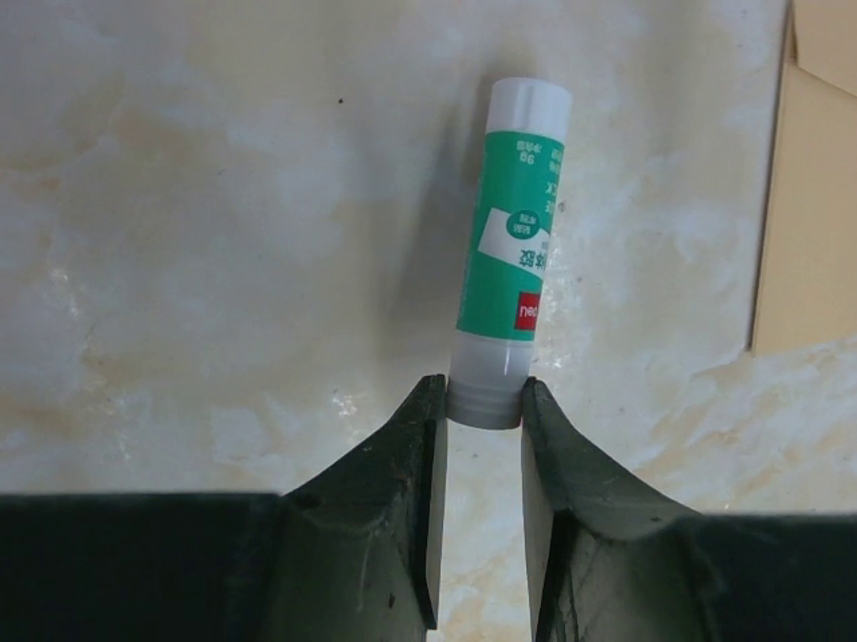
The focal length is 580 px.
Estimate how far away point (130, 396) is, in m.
0.144
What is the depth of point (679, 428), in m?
0.203
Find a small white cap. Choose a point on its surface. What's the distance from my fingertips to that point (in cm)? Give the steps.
Where the fingertips would meet: at (482, 396), depth ≈ 14.9 cm
Small white cap: at (529, 107), depth ≈ 13.0 cm
Ahead = object depth - fingertip depth = 13.0 - 14.9 = -1.9 cm
Right of the fingertips ≈ 1.1 cm
Down from the fingertips ≈ -6.7 cm
Total distance = √(ahead² + right² + down²) = √((-1.9)² + 1.1² + (-6.7)²) = 7.1 cm
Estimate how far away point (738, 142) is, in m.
0.171
